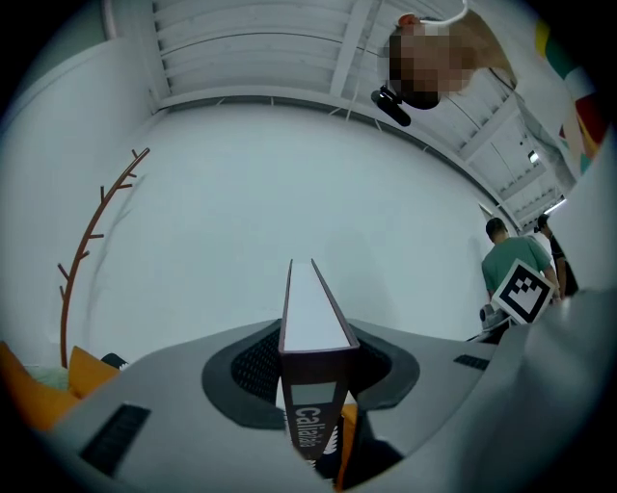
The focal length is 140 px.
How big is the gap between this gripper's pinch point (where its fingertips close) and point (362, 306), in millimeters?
520

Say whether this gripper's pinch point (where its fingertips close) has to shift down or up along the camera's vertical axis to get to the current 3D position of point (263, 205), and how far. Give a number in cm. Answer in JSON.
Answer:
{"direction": "up", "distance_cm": 24.4}

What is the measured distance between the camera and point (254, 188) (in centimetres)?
66.8

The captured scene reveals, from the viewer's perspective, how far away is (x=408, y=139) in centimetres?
131.3

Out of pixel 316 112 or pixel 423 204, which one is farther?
pixel 316 112

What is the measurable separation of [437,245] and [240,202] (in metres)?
1.159

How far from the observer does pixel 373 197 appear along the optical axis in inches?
30.88

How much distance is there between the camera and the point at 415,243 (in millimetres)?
714

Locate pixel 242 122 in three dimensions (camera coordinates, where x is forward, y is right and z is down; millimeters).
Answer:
(906, -529, -1012)

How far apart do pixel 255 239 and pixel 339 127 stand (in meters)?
1.285

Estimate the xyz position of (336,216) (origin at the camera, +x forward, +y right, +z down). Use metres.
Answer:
(0.688, 0.142, -0.149)

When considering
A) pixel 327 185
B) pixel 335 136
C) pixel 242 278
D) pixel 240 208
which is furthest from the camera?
pixel 335 136

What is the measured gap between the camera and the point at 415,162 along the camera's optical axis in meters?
1.123

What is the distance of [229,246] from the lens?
54.1 centimetres

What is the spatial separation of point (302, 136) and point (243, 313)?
117.4cm

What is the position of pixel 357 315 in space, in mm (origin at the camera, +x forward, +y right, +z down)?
(528, 197, 273)

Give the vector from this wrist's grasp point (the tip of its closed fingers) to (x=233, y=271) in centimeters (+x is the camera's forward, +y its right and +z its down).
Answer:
(40.0, -28.7, 3.9)

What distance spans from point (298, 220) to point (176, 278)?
56.8 centimetres

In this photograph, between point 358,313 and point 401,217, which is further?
point 401,217

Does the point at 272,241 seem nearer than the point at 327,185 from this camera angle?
Yes

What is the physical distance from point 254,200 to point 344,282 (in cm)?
54.3

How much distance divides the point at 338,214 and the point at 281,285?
42.9 centimetres

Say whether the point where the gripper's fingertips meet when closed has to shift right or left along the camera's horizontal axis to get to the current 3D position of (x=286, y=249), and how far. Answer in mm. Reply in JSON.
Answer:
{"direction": "left", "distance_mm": 92}

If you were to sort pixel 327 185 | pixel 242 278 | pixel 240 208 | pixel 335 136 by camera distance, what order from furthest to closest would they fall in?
pixel 335 136 → pixel 327 185 → pixel 240 208 → pixel 242 278

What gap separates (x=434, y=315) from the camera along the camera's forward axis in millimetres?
565

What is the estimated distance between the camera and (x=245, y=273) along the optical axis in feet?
1.691

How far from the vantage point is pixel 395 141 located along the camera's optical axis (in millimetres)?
1230
